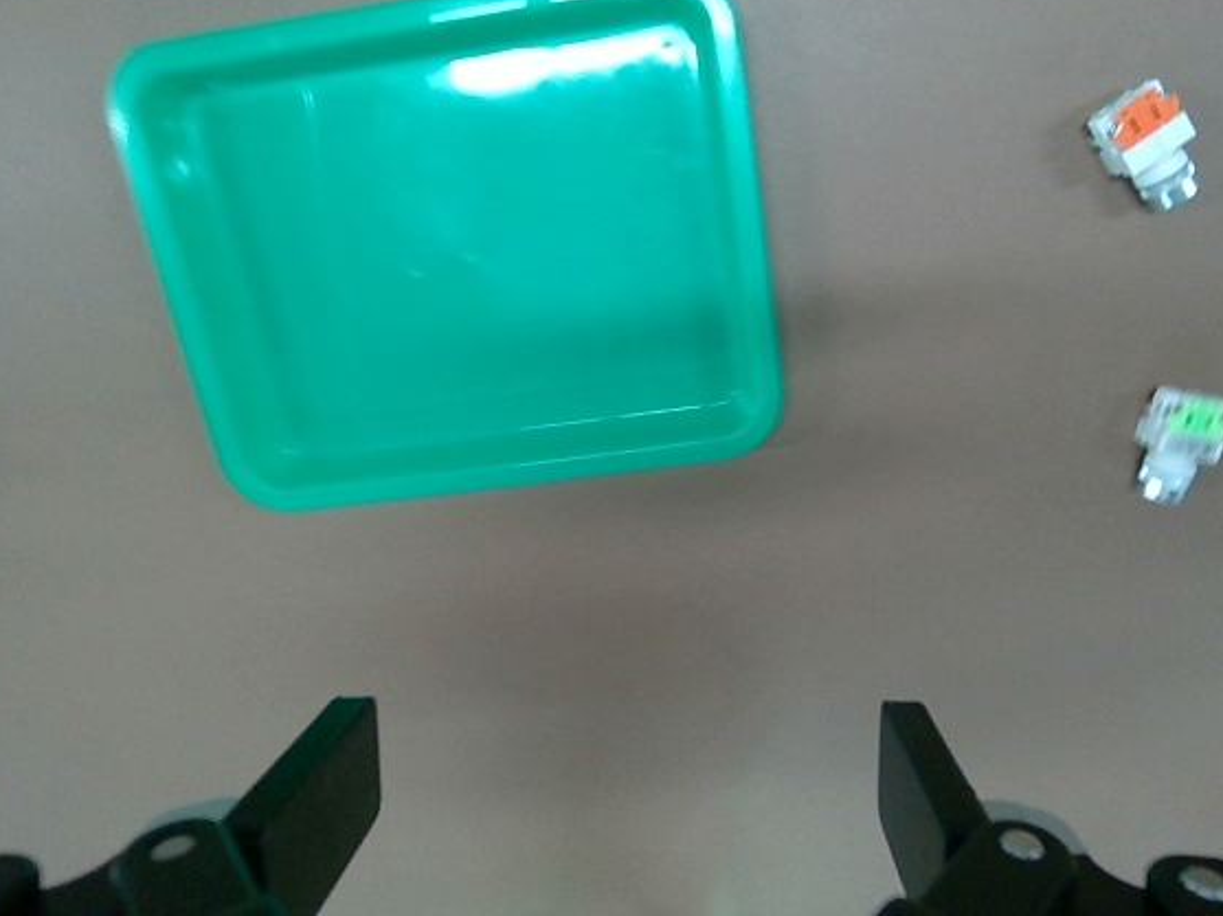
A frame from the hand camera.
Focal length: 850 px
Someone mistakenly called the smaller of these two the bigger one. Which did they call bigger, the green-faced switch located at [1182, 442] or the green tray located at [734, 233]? the green-faced switch
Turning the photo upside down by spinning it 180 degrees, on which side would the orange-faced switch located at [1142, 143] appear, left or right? left
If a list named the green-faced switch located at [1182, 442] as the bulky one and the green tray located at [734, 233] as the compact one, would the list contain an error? yes
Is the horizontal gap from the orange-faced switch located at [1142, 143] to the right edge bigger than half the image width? no
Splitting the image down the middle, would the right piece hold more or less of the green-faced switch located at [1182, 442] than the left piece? more
